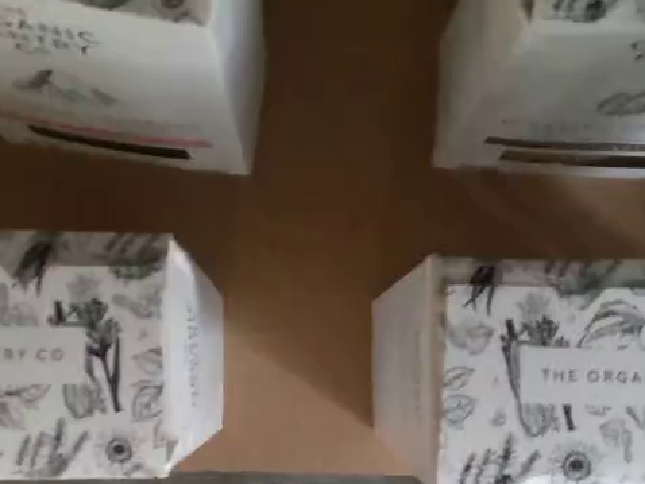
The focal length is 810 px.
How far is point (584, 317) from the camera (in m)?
0.21
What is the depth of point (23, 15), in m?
0.23
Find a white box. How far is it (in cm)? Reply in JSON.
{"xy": [41, 355], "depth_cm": 20.8}
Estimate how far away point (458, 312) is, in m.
0.21
